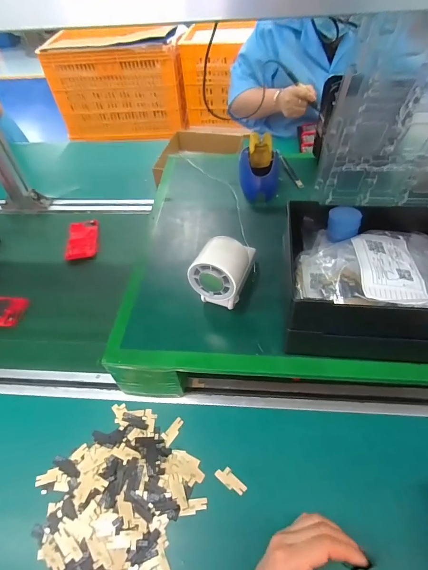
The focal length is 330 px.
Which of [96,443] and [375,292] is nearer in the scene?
[375,292]

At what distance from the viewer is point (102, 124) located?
170.1 centimetres

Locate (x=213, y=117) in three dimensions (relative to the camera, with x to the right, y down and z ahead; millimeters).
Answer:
(-1, -836, 1653)

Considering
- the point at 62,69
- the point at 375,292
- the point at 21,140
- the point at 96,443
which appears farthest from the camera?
the point at 62,69

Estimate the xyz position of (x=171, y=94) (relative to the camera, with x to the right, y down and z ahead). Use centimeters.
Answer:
(-20.0, -90.6, 157.3)

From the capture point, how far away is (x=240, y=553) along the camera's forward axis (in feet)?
1.225

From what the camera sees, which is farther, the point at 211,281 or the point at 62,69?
the point at 62,69

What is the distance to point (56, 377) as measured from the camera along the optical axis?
1.687 feet

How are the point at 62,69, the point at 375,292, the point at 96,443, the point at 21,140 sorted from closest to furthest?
the point at 375,292, the point at 96,443, the point at 21,140, the point at 62,69

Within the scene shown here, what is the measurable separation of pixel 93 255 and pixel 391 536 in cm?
64.9

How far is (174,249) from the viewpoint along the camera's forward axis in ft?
1.761

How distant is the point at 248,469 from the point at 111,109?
175.7 cm

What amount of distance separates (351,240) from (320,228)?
0.057 m

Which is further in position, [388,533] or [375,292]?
[388,533]

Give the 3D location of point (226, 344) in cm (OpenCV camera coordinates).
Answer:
(1.6, 7.7, 42.8)

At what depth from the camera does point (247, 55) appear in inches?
37.85

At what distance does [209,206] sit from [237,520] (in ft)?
1.547

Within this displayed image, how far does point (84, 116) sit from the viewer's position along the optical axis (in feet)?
5.459

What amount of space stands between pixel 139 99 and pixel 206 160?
1173 mm

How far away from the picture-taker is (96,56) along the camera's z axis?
147.7cm

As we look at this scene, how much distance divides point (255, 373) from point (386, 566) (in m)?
0.257

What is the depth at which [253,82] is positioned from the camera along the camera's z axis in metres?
0.979

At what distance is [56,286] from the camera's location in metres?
0.638
